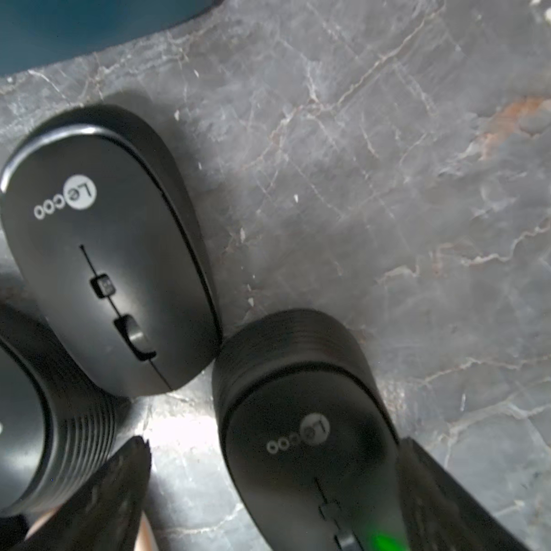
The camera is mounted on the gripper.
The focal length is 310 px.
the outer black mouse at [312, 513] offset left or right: right by 0.4 inches
